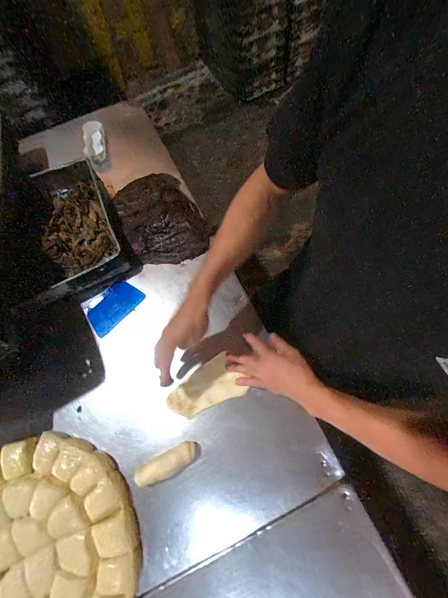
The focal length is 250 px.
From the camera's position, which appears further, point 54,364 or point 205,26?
point 54,364

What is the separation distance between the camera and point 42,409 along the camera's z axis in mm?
473

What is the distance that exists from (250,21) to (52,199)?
26.05 inches

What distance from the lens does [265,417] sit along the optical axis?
45.7 cm

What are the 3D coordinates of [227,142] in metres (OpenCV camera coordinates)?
(0.007, -0.282, 0.444)

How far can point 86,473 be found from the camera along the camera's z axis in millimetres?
408

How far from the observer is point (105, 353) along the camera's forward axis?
52.1cm

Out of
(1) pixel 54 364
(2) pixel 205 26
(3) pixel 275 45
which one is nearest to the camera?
(2) pixel 205 26

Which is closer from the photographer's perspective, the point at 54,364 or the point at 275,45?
the point at 275,45

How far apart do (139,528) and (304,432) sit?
31.3 centimetres

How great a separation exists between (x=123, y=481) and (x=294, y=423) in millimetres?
311

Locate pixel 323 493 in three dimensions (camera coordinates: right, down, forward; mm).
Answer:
(167, 324, 411)

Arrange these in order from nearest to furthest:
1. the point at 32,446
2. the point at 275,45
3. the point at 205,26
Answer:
the point at 205,26 → the point at 275,45 → the point at 32,446

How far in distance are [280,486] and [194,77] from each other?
62.7 cm

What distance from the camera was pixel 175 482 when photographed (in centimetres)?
42.3

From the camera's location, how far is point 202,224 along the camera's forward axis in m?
0.61

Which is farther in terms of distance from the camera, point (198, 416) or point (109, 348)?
point (109, 348)

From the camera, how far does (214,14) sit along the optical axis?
212 millimetres

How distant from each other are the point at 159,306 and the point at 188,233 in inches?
7.48

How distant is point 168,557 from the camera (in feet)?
1.28

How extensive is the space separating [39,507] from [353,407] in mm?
513

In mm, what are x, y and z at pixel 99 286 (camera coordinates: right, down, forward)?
(-293, -29, 577)

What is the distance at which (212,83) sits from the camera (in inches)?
12.55
